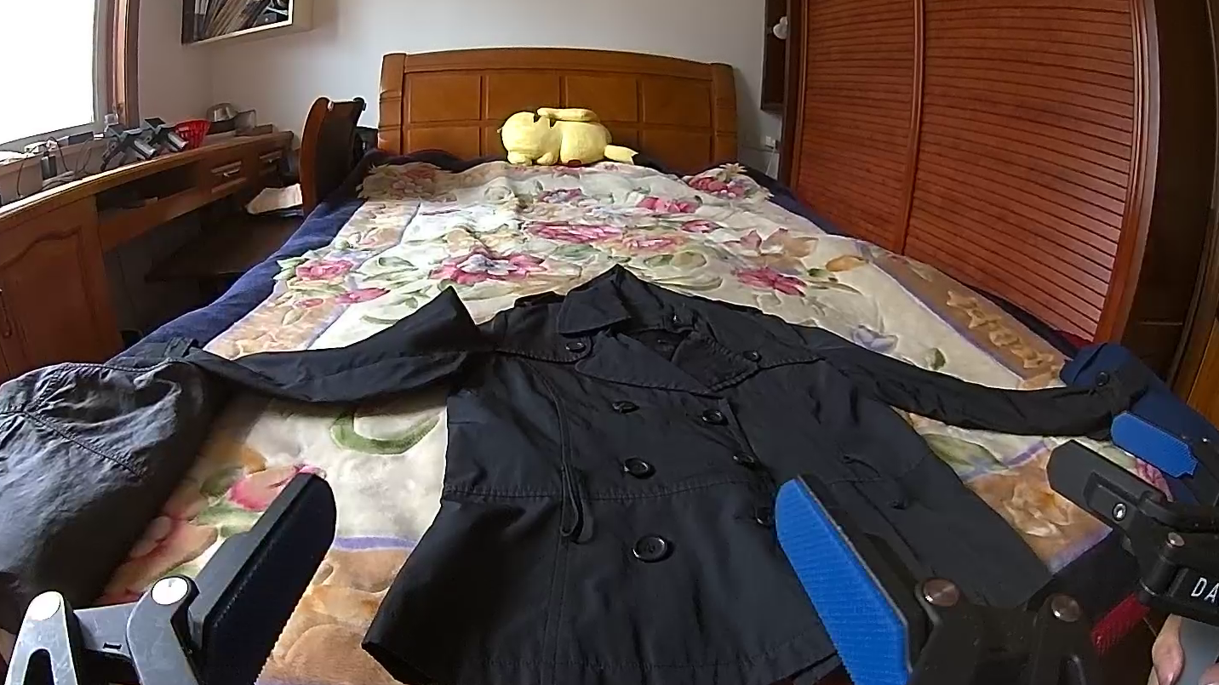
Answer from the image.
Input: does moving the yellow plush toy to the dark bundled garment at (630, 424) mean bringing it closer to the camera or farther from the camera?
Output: closer
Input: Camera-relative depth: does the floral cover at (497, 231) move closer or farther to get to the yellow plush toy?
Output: farther
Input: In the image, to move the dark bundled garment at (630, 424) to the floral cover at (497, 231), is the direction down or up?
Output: up
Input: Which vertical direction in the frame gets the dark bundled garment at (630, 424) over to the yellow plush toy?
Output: up
